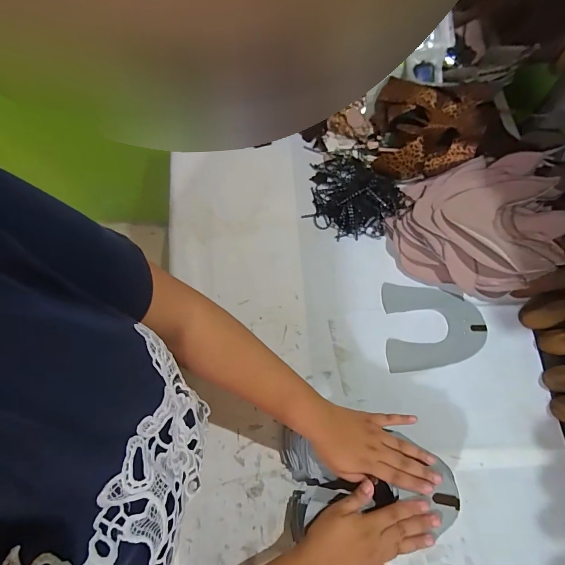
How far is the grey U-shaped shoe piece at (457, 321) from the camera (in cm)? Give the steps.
Edges: (387, 340), (486, 340)
Actual size ≈ 16.1 cm
Size in the image = 486 - 387 = 99 px
Focal length ≈ 340 px
Depth = focal length * actual size / size in the image = 340 * 16.1 / 99 = 55.3 cm
